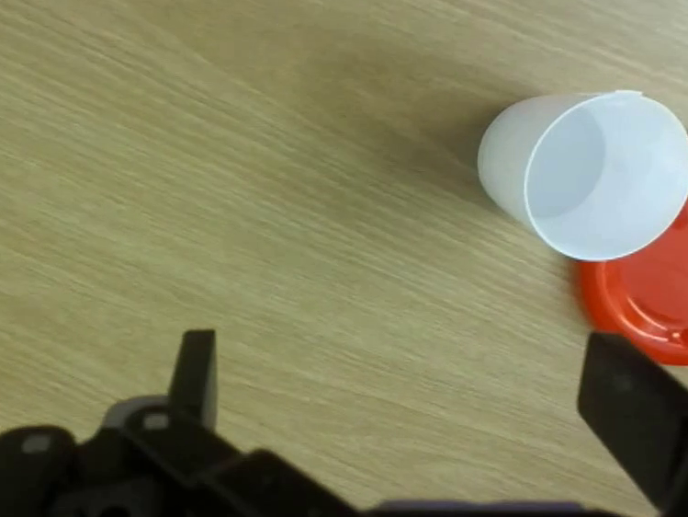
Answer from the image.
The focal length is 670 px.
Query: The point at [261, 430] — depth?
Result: 424 mm
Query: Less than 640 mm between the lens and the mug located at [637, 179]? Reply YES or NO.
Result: YES
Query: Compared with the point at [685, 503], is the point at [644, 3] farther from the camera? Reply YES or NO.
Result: YES
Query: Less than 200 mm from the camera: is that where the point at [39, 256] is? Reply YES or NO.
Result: NO
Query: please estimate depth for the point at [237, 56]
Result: 363 mm
